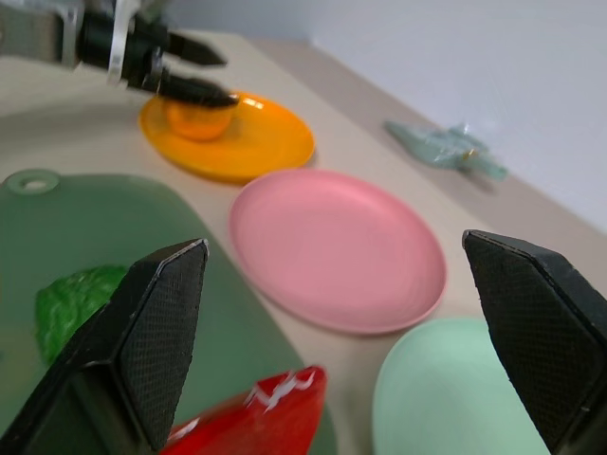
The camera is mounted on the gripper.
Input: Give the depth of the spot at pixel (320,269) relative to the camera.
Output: 31.5 centimetres
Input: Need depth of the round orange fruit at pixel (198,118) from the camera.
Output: 39.5 centimetres
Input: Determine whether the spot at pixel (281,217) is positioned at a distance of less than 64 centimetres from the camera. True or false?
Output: true
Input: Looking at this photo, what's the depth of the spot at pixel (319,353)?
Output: 25.6 centimetres
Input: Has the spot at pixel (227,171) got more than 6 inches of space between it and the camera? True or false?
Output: true
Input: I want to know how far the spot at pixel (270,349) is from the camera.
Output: 24.8 centimetres
